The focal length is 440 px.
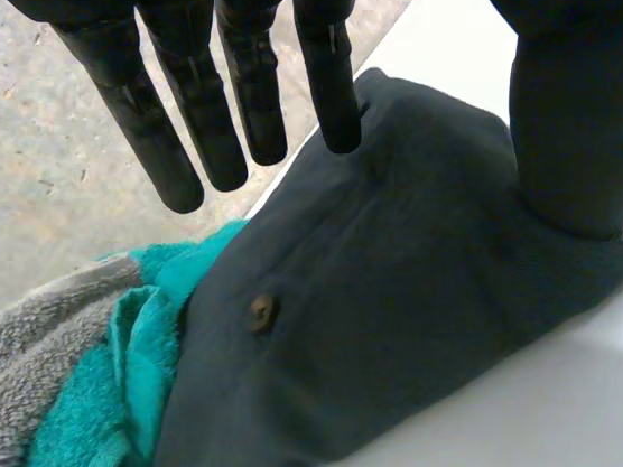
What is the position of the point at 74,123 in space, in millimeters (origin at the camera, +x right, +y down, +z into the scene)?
(-230, -107, 435)

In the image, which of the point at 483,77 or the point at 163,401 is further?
the point at 483,77

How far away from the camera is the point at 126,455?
0.484 ft

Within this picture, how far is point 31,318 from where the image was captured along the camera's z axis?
0.201 m

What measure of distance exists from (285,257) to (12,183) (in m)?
0.361

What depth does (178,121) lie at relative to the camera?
1.565 feet

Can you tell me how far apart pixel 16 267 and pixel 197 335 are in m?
0.312

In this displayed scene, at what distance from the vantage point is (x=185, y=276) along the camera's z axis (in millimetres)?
225

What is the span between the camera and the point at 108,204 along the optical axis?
44.4 centimetres

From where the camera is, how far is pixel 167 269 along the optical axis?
0.228 metres

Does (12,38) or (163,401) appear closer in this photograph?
(163,401)

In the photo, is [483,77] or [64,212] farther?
[64,212]

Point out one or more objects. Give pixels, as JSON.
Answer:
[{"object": "navy garment", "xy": [412, 309]}]

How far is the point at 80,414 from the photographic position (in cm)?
16.0

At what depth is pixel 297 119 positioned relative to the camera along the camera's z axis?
542mm

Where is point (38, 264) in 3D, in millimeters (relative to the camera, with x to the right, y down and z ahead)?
(-255, 30, 414)

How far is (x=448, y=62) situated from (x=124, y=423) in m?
0.272

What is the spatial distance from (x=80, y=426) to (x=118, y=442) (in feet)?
0.058
